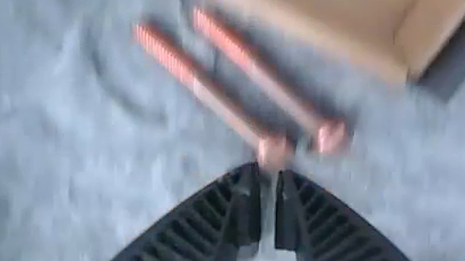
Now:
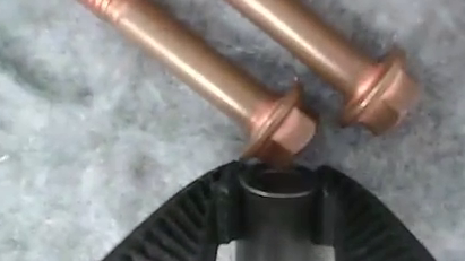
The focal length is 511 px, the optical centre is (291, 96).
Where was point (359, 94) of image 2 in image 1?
[320, 133]
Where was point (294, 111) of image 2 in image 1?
[283, 139]
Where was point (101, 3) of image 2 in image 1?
[180, 70]
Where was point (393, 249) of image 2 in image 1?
on the gripper
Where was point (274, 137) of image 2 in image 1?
[270, 154]
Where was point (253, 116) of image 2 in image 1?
[260, 142]
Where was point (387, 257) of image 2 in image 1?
on the gripper
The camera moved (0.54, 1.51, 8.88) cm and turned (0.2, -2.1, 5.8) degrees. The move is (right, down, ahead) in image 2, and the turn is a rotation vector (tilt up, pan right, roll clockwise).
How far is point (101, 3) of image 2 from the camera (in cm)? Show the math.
In image 1: (180, 70)
Lens distortion: small
Corrected for the turn = (180, 70) rotated by (-0.2, 2.1, -5.8) degrees = (198, 82)
Parallax in x = 198 - 101 = 97 px
Pixels from centre = 198 - 291 = -93 px
Depth = (focal length * move right - pixels from centre * move ahead) / parallax = (511 * 0.54 - (-93) * 8.88) / 97 = (275.94 - (-825.84)) / 97 = 1101.78 / 97 = 11.4 cm
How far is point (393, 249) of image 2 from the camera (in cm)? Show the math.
In image 1: it moves with the camera, so can't triangulate
Depth by eye ≈ 10.1 cm
